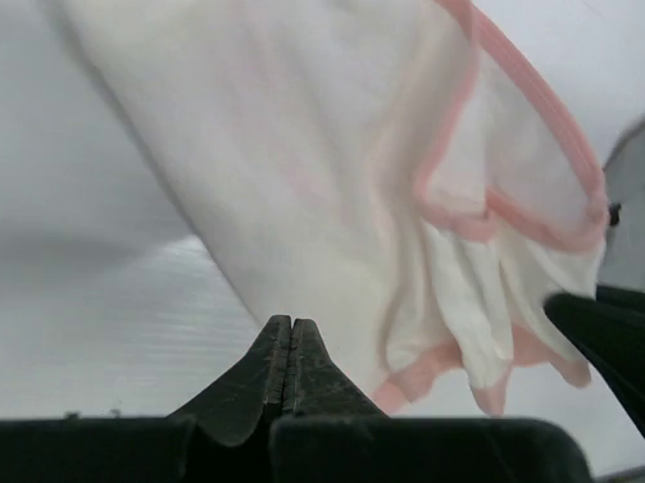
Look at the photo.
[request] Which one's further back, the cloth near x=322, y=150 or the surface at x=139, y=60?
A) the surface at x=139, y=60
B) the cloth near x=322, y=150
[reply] B)
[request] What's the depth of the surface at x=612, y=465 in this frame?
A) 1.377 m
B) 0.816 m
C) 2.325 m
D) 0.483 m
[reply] D)
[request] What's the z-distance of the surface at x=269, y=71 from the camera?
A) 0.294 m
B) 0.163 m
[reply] B)
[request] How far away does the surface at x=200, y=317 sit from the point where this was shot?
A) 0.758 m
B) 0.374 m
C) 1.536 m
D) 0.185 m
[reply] D)
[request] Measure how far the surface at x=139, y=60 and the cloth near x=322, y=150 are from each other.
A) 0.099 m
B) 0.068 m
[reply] B)
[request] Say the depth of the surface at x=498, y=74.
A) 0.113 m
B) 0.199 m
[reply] B)
